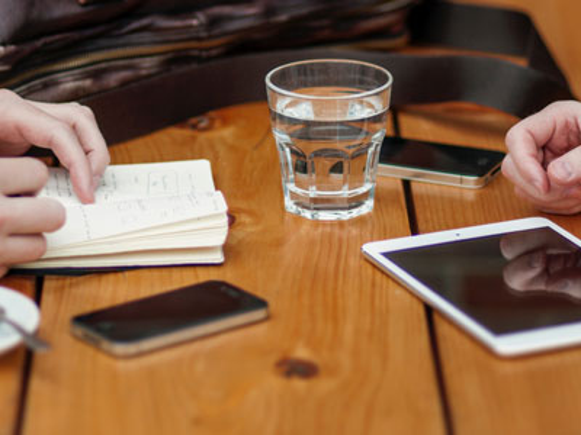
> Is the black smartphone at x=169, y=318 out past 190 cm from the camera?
no
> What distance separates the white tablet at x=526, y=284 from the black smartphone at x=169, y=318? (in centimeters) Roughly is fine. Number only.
23
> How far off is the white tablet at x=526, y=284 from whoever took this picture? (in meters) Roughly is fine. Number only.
1.11
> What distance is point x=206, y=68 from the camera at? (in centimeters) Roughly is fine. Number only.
145
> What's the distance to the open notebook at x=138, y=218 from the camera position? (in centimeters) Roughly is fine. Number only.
116
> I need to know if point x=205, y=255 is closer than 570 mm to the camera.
no
